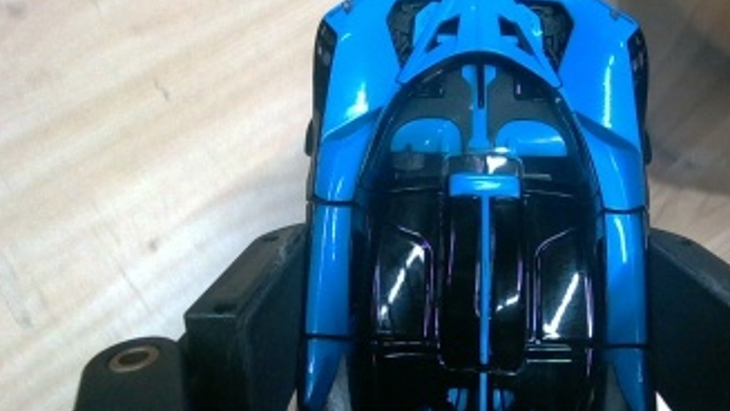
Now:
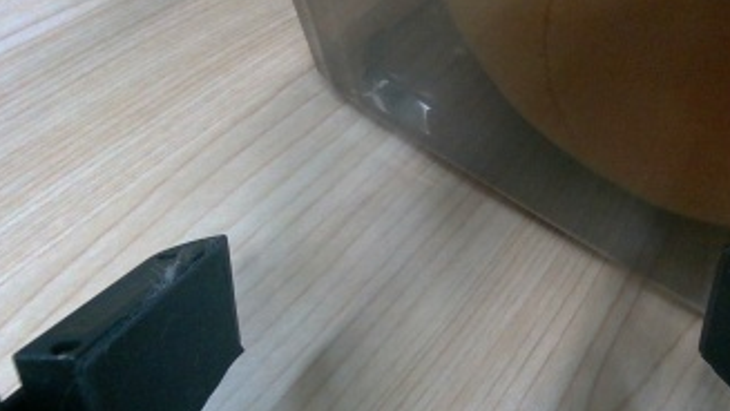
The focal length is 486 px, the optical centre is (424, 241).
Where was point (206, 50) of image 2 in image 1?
out of view
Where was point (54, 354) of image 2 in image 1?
on the gripper
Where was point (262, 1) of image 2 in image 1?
out of view
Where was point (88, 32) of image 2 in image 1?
out of view
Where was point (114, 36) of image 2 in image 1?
out of view
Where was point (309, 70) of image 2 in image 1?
out of view
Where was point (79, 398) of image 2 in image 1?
on the gripper
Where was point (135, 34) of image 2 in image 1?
out of view
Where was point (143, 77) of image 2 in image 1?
out of view
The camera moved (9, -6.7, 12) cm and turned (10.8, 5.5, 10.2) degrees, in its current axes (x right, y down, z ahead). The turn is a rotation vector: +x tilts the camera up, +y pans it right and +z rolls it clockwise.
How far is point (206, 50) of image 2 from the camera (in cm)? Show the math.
In image 1: out of view, so can't triangulate
Depth ~ 16.2 cm
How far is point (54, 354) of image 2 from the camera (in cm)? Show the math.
In image 1: it moves with the camera, so can't triangulate
Depth ~ 5.6 cm
